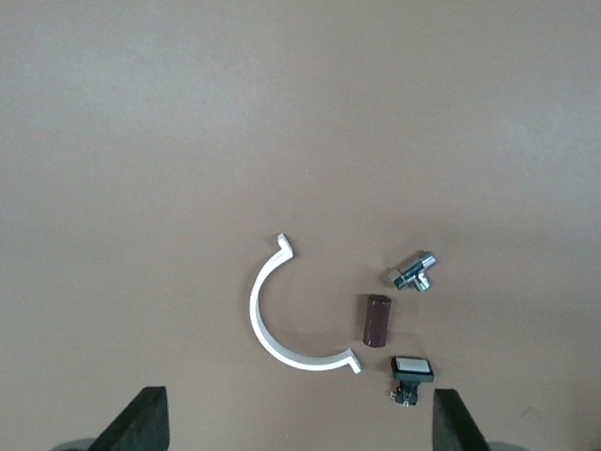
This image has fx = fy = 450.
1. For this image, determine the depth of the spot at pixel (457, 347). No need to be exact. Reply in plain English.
Approximately 576 mm.
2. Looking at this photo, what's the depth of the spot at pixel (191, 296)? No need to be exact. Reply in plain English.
About 577 mm.
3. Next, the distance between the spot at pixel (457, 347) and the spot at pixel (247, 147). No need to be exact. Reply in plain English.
Estimated: 369 mm.
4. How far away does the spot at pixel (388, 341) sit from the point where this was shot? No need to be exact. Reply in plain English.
578 mm or so.
